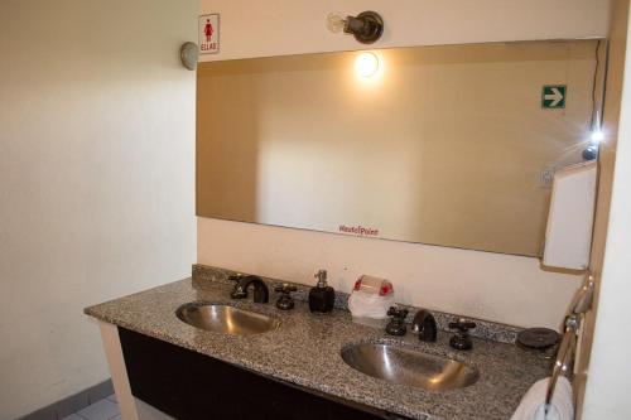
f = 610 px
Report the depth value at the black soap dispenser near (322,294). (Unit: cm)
225 centimetres
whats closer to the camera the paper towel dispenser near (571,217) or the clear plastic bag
the paper towel dispenser
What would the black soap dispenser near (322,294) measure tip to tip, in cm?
15 centimetres
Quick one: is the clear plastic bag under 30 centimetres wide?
yes
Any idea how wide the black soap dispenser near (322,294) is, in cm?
9 centimetres
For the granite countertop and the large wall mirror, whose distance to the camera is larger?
the large wall mirror
